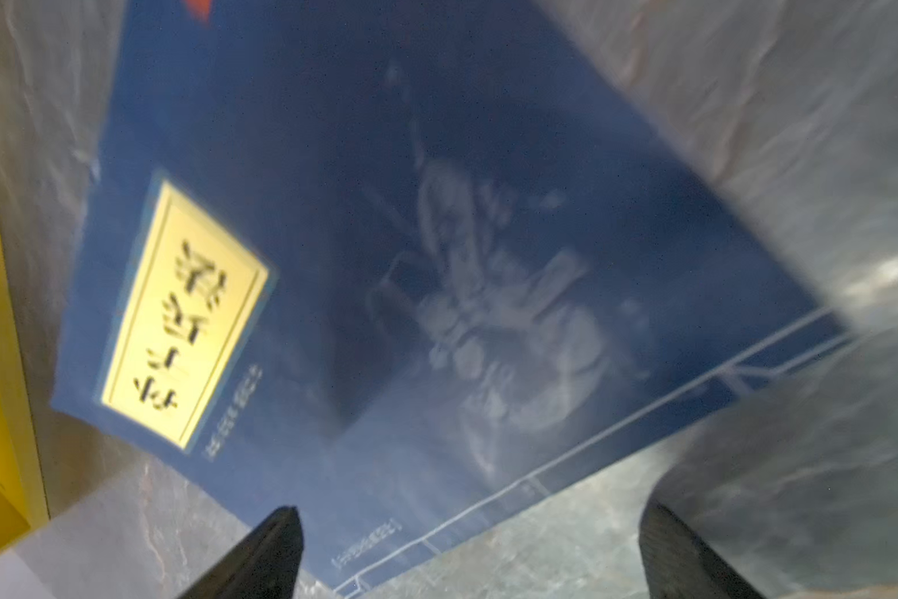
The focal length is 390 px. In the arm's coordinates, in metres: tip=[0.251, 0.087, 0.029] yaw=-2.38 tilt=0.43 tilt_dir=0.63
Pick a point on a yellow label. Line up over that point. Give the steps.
Yellow label: pixel (198, 282)
Where the gripper would land: (493, 470)
Gap right in the image ≈ -0.078 m
Gap up in the image ≈ 0.048 m
Image right, in the arm's axes = (cos(yaw), sin(yaw)) = (cos(-2.38), sin(-2.38)) = (-0.724, -0.690)
Image up, in the arm's axes = (-sin(yaw), cos(yaw)) = (0.690, -0.724)
Move = gap right × image right + gap up × image up = -0.078 × (-0.724, -0.690) + 0.048 × (0.690, -0.724) = (0.090, 0.019) m
Target = tip + move = (0.251, 0.087) + (0.090, 0.019) = (0.341, 0.106) m
Length of the move = √(0.090² + 0.019²) = 0.092 m
Already lined up (within 0.02 m)? 0.092 ≥ 0.02, so no
